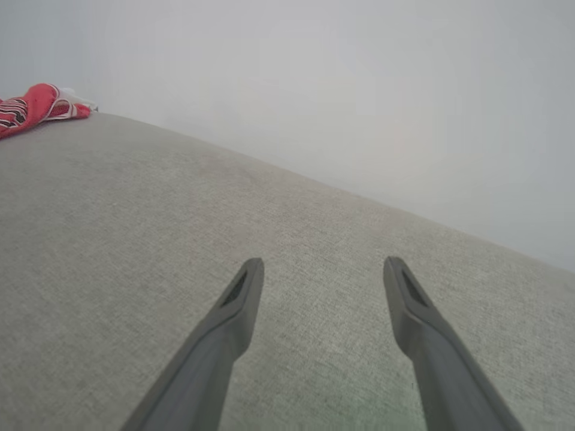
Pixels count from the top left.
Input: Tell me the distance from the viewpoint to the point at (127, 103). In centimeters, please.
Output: The distance from the camera to the point at (127, 103) is 73.1 cm.
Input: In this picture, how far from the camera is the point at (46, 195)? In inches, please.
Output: The point at (46, 195) lies at roughly 10.3 in from the camera.
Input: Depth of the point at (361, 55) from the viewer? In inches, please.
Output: The z-distance from the camera to the point at (361, 55) is 15.5 in.
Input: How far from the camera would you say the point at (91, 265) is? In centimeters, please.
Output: The point at (91, 265) has a depth from the camera of 19.6 cm.
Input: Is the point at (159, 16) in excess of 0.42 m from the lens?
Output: yes
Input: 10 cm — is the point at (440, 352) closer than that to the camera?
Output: yes
